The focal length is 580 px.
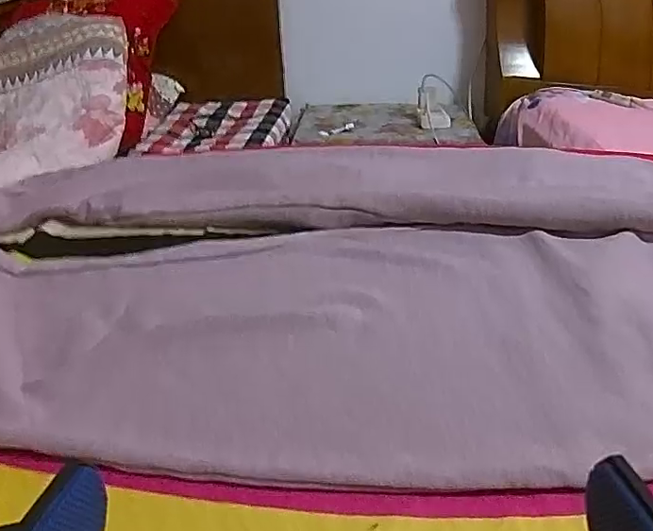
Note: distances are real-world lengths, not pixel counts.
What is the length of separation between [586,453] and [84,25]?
57.94 inches

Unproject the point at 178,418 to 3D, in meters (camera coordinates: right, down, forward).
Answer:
(-0.072, 0.073, 0.269)

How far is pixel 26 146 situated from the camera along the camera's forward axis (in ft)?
3.647

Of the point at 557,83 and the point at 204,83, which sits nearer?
the point at 557,83

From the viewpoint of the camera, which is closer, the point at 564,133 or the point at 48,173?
the point at 48,173

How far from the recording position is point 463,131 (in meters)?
1.445

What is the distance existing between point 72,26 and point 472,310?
4.541 ft

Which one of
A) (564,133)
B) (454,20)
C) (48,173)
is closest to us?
(48,173)

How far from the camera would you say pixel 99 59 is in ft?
4.169

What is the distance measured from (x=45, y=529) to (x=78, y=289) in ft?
1.074

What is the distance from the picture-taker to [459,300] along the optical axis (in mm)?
351

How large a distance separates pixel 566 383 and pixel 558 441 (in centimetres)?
4.4

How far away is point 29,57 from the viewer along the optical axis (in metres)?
1.305

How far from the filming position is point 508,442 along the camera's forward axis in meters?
0.243

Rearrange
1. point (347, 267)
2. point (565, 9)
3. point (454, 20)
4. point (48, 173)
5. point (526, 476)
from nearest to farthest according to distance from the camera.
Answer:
point (526, 476) < point (347, 267) < point (48, 173) < point (565, 9) < point (454, 20)

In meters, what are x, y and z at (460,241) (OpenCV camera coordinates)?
(0.098, -0.018, 0.420)

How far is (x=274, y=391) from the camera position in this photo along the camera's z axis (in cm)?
28.5

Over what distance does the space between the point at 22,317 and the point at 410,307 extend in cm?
25.4

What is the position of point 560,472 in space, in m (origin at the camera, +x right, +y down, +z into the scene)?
(0.100, 0.087, 0.223)

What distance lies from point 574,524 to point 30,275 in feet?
1.292

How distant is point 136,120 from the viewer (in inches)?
54.31

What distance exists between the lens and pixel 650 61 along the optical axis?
4.733ft
